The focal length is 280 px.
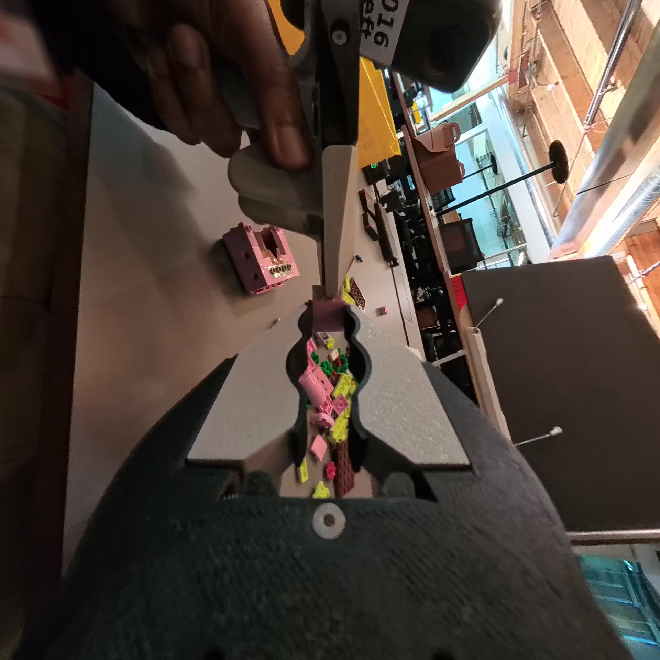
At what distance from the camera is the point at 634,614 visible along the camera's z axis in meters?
4.32

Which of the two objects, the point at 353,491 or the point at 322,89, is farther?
the point at 353,491

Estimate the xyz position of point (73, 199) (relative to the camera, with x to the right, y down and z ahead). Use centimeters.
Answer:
(-12.4, -6.3, 13.4)

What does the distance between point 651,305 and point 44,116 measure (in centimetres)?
621.0

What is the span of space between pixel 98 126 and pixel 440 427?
217 mm

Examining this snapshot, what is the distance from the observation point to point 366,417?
2.93 inches

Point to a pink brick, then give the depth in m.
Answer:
(327, 317), 0.138 m

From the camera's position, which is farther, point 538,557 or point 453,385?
point 453,385

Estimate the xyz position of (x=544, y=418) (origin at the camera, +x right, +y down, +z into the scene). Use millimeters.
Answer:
(350, 144, 452)

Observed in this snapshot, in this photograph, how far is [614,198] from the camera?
147.86 inches

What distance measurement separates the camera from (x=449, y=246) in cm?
257.6

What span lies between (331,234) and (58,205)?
13.2 cm

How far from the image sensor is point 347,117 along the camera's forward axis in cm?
11.2

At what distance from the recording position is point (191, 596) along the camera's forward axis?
0.04m

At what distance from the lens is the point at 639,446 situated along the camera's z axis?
1.382 feet

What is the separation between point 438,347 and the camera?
2.46 metres

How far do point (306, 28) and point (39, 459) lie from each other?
199mm

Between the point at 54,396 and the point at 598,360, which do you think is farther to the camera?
the point at 598,360

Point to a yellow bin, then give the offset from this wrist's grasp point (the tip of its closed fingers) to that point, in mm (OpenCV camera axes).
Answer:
(375, 118), offset (69, -309, 269)
